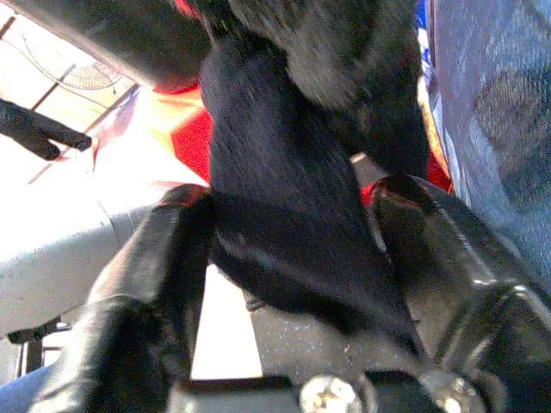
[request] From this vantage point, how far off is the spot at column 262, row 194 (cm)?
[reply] 8.5 centimeters
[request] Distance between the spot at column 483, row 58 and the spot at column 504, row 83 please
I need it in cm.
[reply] 3.9 centimeters
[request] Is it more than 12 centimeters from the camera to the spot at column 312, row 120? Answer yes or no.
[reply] No
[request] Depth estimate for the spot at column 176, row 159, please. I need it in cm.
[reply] 48.6 centimeters
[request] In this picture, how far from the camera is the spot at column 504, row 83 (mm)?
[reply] 255 millimeters
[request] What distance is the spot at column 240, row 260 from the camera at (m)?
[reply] 0.095 meters
